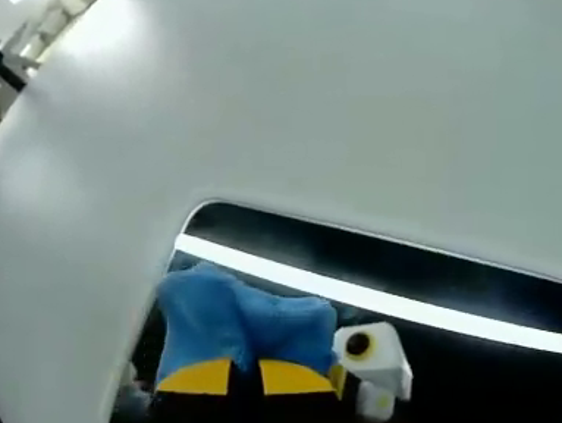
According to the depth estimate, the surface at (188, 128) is 8.2 in from the camera.
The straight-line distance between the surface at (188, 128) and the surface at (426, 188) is 6.3 in.
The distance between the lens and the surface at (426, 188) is 5.9 in.
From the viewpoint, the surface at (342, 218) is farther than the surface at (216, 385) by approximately 2.9 in.
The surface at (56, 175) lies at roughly 9.4 in from the camera.
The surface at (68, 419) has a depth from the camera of 5.4 in.
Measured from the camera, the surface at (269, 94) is 8.0 in away.
